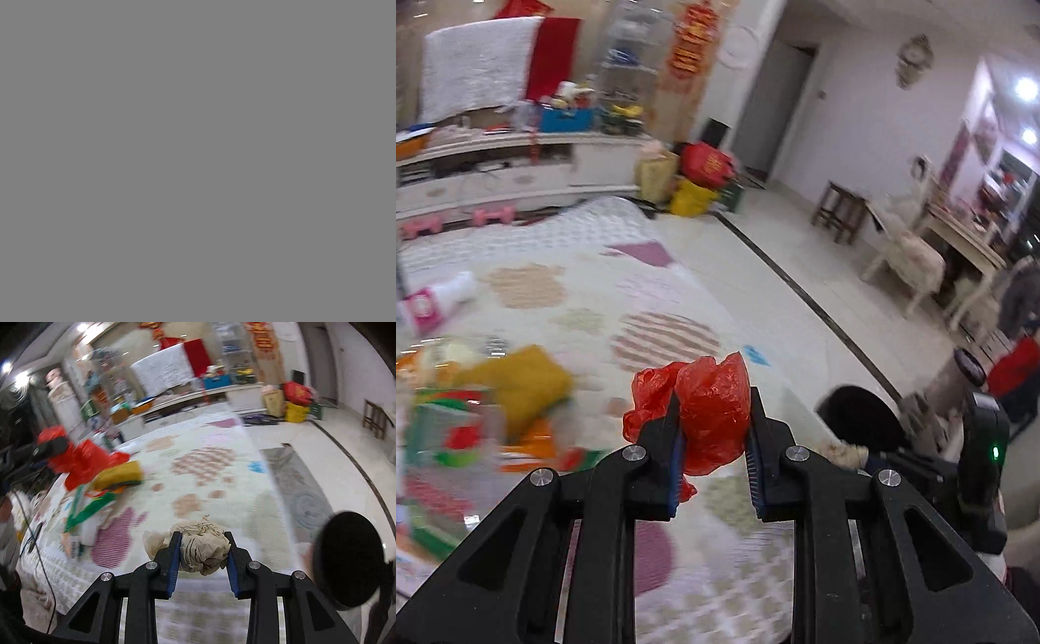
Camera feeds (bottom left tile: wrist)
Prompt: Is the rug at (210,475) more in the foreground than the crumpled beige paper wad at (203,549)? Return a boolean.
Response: false

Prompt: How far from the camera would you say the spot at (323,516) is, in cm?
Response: 60.6

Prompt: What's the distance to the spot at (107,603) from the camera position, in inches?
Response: 1.8

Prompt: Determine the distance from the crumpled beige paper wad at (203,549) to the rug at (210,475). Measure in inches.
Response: 7.5

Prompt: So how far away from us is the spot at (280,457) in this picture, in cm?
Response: 102.2

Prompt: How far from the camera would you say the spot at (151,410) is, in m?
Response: 1.592

